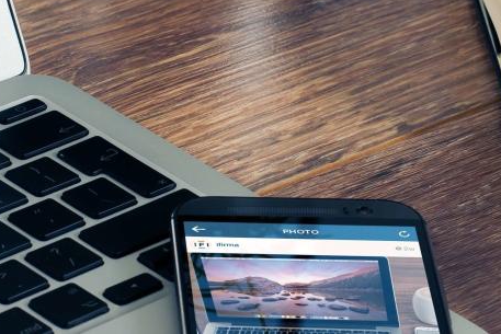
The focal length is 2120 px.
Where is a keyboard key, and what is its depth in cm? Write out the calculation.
Pixel: (136, 227)
Edges: (90, 245), (194, 196)
Size in the image = √((194 - 90)² + (245 - 196)²) = 115 px
Physical size ≈ 3.0 cm
Distance from the camera = focal length · physical size / size in the image = 2120 · 3.0 / 115 = 55.3 cm
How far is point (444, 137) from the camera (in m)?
0.649
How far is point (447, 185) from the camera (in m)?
0.627
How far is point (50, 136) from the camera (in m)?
0.589
